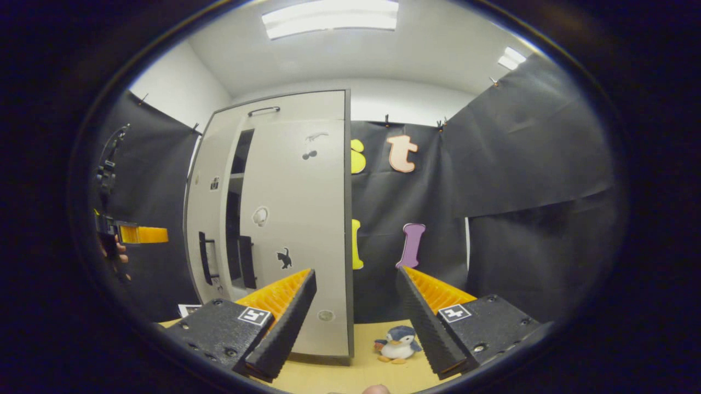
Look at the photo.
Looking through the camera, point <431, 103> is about 54.2 in away.
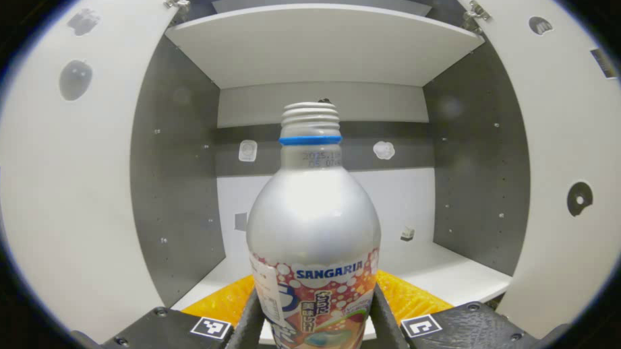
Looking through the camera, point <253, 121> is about 16.0 in away.
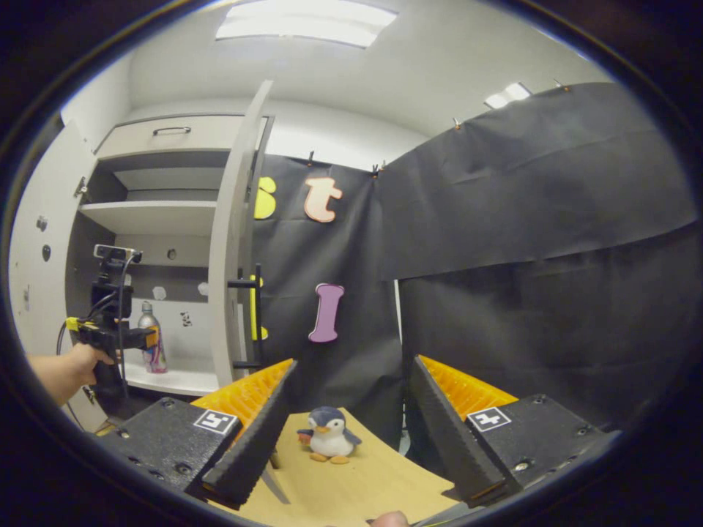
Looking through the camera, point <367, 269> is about 42.9 in away.
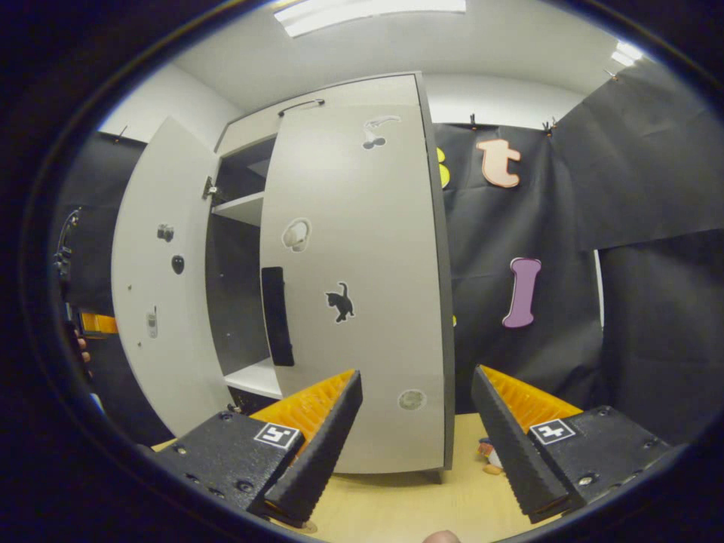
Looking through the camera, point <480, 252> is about 30.6 in away.
